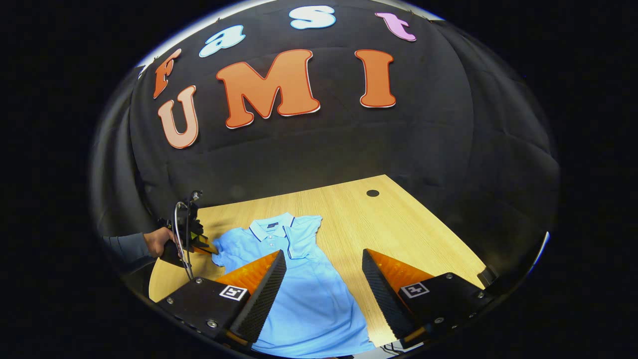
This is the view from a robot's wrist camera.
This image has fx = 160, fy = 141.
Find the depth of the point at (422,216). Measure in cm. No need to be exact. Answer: about 43 cm
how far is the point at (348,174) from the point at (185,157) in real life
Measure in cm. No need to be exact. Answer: about 77 cm
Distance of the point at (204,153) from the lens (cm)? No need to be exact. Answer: about 54 cm
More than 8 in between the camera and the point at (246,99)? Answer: yes
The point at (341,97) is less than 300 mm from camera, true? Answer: no
